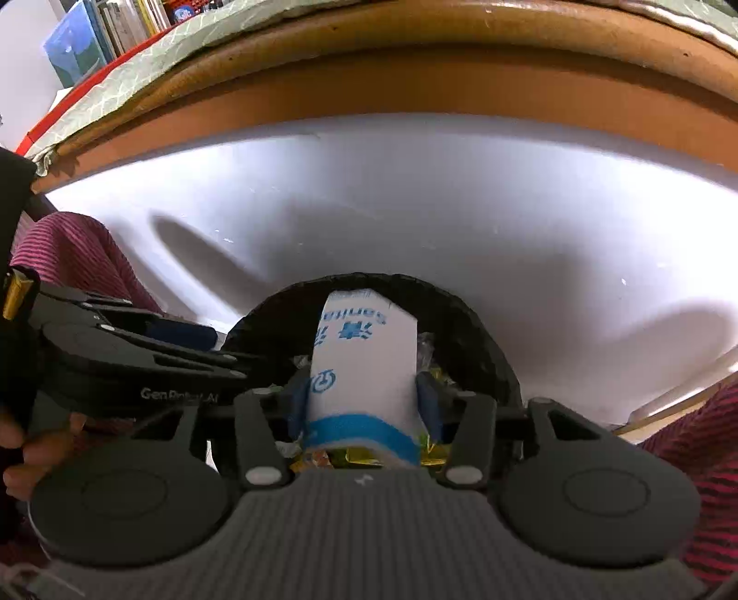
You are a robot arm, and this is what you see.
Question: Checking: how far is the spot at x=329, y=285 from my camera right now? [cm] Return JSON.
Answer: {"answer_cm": 36.6}

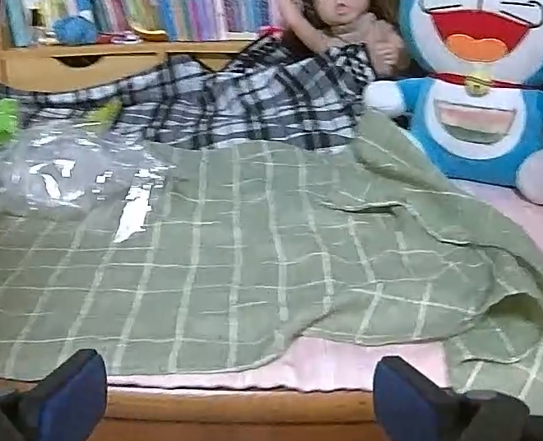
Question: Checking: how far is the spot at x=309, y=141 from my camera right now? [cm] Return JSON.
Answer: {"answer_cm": 63.0}

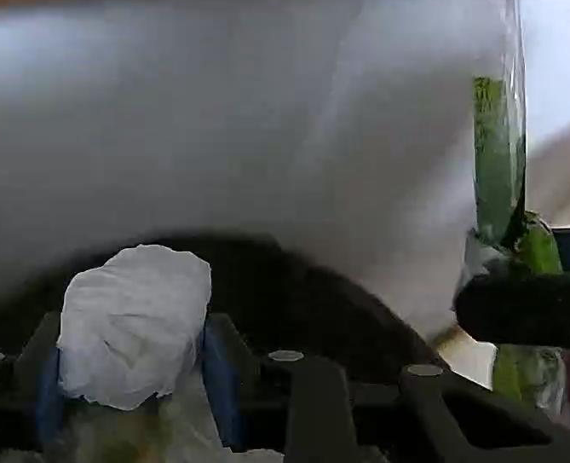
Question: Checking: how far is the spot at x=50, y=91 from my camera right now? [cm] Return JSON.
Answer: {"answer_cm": 22.6}

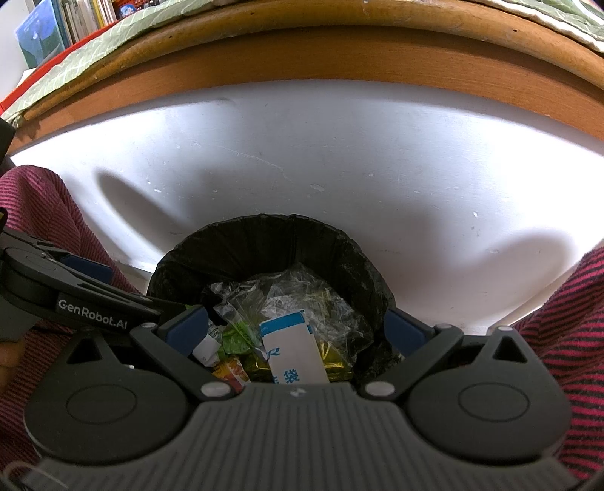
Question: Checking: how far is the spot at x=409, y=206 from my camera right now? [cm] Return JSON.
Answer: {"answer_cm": 28.3}

